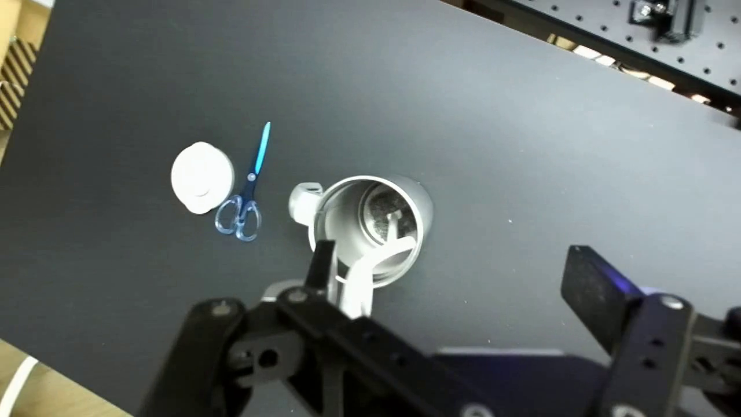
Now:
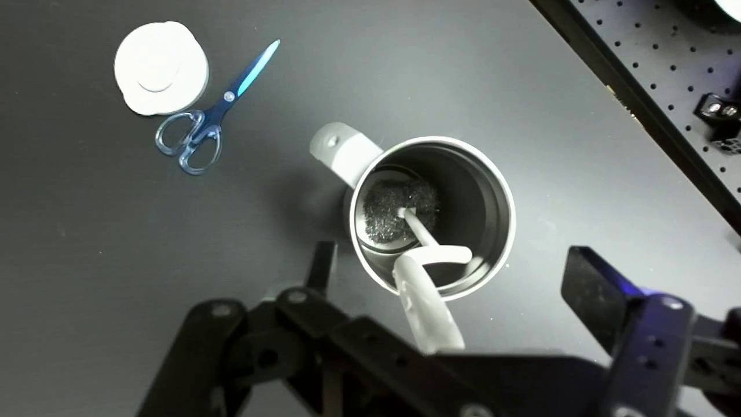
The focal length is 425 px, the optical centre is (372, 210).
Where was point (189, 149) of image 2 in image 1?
[240, 224]
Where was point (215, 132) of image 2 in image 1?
[252, 206]
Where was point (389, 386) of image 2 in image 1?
on the gripper
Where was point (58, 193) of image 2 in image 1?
[172, 287]
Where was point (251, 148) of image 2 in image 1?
[280, 207]
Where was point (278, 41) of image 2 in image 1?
[269, 124]
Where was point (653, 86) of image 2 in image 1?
[579, 17]
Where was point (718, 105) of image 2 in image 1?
[647, 7]
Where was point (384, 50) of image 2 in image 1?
[344, 93]
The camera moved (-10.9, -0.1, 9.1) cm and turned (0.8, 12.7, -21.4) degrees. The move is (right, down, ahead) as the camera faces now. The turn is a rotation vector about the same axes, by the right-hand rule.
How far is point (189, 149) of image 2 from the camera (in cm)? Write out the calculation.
Same point in image 1: (240, 224)
Lens distortion: small
Without the rotation = (240, 224) rotated by (-0.8, -12.7, 21.4) degrees = (133, 159)
Parallax in x = 133 − 189 = -56 px
Pixels from centre = 133 − 372 = -239 px
Depth = (focal length × move right − pixels from centre × move ahead) / parallax = (425 × (-10.9) − (-239) × 9.1) / (-56) = (-4632.5 − (-2174.9)) / (-56) = -2457.6 / (-56) = 43.9 cm
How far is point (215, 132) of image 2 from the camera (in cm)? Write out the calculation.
Same point in image 1: (252, 206)
Lens distortion: small
Without the rotation = (252, 206) rotated by (-0.8, -12.7, 21.4) degrees = (154, 146)
Parallax in x = 154 − 215 = -61 px
Pixels from centre = 154 − 372 = -218 px
Depth = (focal length × move right − pixels from centre × move ahead) / parallax = (425 × (-10.9) − (-218) × 9.1) / (-61) = (-4632.5 − (-1983.8)) / (-61) = -2648.7 / (-61) = 43.4 cm
